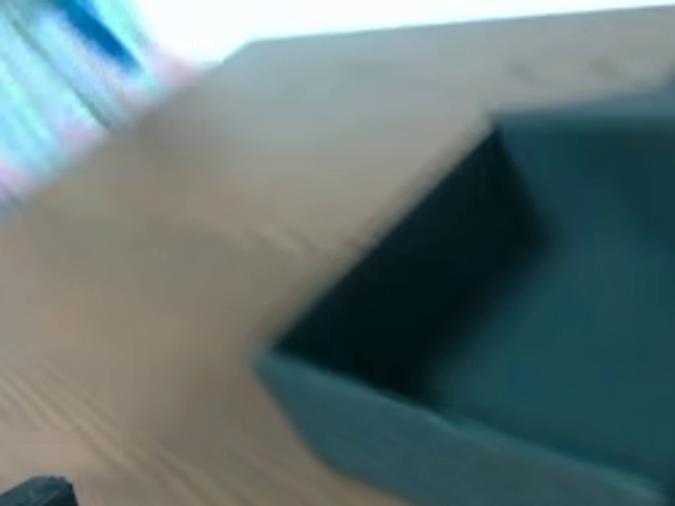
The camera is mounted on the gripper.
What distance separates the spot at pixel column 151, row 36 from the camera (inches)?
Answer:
About 51.4 in.
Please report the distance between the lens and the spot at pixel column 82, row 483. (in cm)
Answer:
About 50.7 cm.
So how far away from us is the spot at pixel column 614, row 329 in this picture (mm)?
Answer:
About 398 mm.
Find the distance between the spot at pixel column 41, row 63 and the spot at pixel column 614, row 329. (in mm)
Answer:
About 1028 mm.
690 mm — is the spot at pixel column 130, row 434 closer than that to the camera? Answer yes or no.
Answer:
Yes.
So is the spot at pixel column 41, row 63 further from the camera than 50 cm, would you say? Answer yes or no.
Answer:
Yes.
